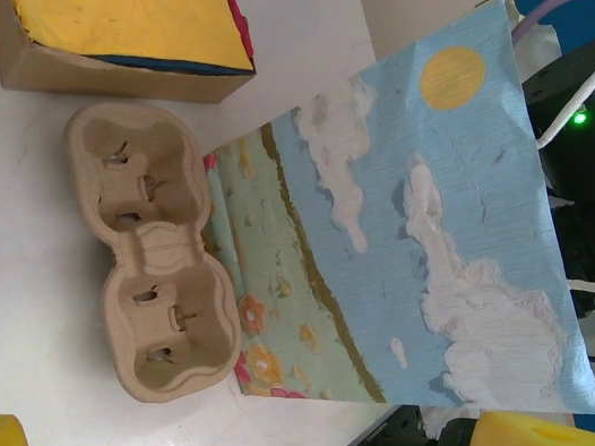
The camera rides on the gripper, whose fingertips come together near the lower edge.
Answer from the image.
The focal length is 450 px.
The sideways correction needed to align the end effector with the yellow napkin at pixel column 192, row 31 is 4 centimeters left.
In the gripper's forward direction, the gap from the tips to the yellow napkin at pixel column 192, row 31 measures 34 centimeters.
To face the yellow napkin at pixel column 192, row 31 head-on, the arm should shift in its camera frame up.
